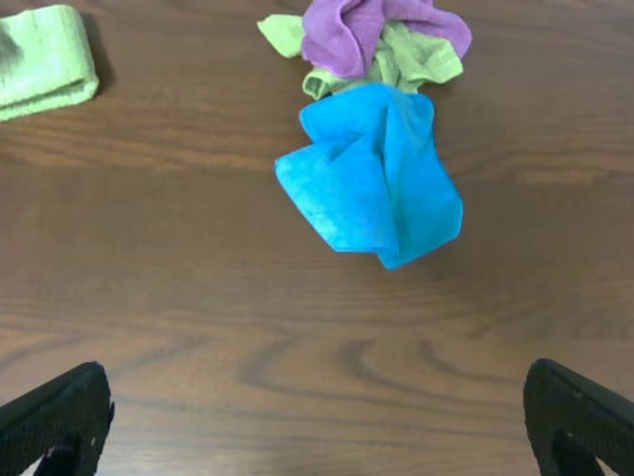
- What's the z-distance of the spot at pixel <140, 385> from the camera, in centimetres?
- 38.7 centimetres
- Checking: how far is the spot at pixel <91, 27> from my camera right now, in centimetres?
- 52.1 centimetres
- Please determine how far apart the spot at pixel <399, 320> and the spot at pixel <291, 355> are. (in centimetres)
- 11.2 centimetres
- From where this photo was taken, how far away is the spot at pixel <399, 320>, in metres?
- 0.429 metres
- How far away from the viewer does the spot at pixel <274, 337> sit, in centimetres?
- 41.2 centimetres
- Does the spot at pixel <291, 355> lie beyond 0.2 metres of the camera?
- Yes
